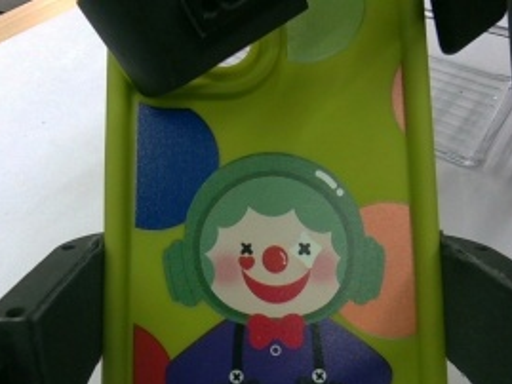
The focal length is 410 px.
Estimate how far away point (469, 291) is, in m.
0.080
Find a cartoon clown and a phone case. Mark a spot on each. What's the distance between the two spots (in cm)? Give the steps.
Cartoon clown: pixel (276, 379), depth ≈ 8.4 cm
Phone case: pixel (275, 337), depth ≈ 8.6 cm
Gap in the image plane ≈ 0.8 cm
Depth gap = 8.6 - 8.4 = 0.2 cm
Total distance = sqrt(gap in the image plane^2 + depth gap^2) = sqrt(0.8^2 + 0.2^2) = 0.8 cm
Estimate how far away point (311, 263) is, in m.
0.087
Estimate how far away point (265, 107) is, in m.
0.089
